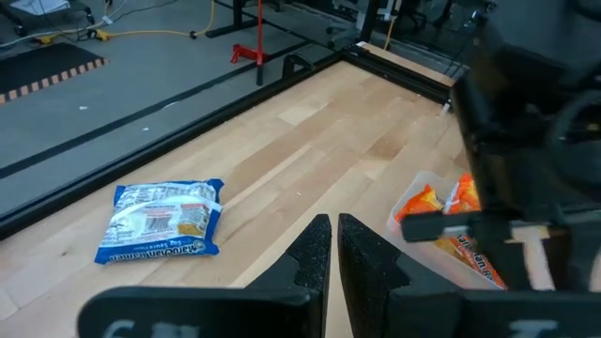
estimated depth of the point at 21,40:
195.9 cm
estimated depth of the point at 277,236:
40.7 cm
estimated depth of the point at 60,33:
210.0 cm
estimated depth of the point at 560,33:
15.7 cm
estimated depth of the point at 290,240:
40.3 cm
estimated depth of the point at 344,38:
286.8 cm
